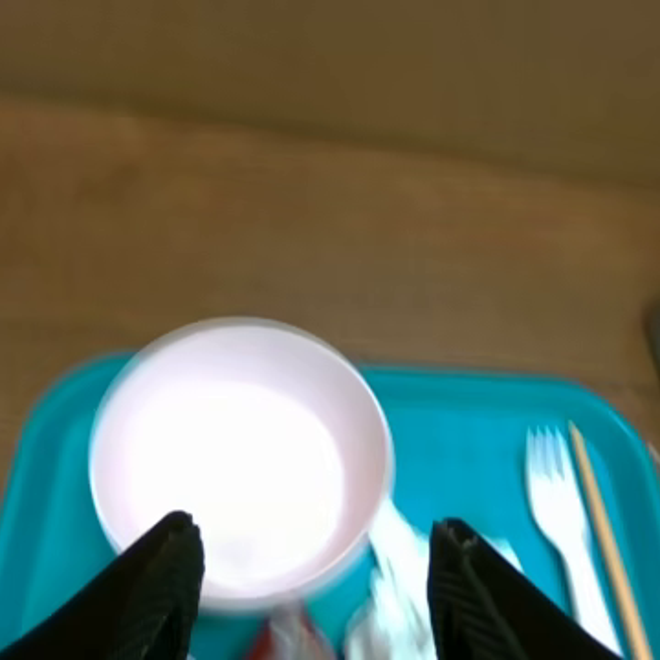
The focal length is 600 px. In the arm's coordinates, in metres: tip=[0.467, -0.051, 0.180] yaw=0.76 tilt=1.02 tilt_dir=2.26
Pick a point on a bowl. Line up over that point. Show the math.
Bowl: at (239, 433)
Where the gripper would land: (262, 636)
Offset right in the picture ≈ -0.015 m
Offset up in the picture ≈ 0.080 m
Picture right, in the arm's axes = (cos(yaw), sin(yaw)) = (cos(0.76), sin(0.76)) = (0.725, 0.689)
Picture up, in the arm's axes = (-sin(yaw), cos(yaw)) = (-0.689, 0.725)
Move = offset right × picture right + offset up × picture up = -0.015 × (0.725, 0.689) + 0.080 × (-0.689, 0.725) = (-0.066, 0.048) m
New position = tip + move = (0.467, -0.051) + (-0.066, 0.048) = (0.401, -0.003) m
Length of the move = √((-0.066)² + 0.048²) = 0.082 m
Lined up to begin with (within 0.02 m)? 0.082 ≥ 0.02, so no
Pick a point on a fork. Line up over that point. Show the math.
Fork: at (554, 488)
Where the gripper would land: (262, 636)
Offset right in the picture ≈ 0.140 m
Offset up in the picture ≈ 0.068 m
Picture right, in the arm's axes = (cos(yaw), sin(yaw)) = (cos(0.76), sin(0.76)) = (0.725, 0.689)
Picture up, in the arm's axes = (-sin(yaw), cos(yaw)) = (-0.689, 0.725)
Move = offset right × picture right + offset up × picture up = 0.140 × (0.725, 0.689) + 0.068 × (-0.689, 0.725) = (0.055, 0.146) m
New position = tip + move = (0.467, -0.051) + (0.055, 0.146) = (0.522, 0.095) m
Length of the move = √(0.055² + 0.146²) = 0.156 m
Lined up to begin with (within 0.02 m)? 0.156 ≥ 0.02, so no
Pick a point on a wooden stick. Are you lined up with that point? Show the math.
Wooden stick: at (622, 589)
Where the gripper would land: (262, 636)
Offset right in the picture ≈ 0.163 m
Offset up in the picture ≈ 0.022 m
Picture right, in the arm's axes = (cos(yaw), sin(yaw)) = (cos(0.76), sin(0.76)) = (0.725, 0.689)
Picture up, in the arm's axes = (-sin(yaw), cos(yaw)) = (-0.689, 0.725)
Move = offset right × picture right + offset up × picture up = 0.163 × (0.725, 0.689) + 0.022 × (-0.689, 0.725) = (0.103, 0.128) m
New position = tip + move = (0.467, -0.051) + (0.103, 0.128) = (0.570, 0.077) m
Length of the move = √(0.103² + 0.128²) = 0.164 m
Lined up (within 0.02 m)? 0.164 ≥ 0.02, so no
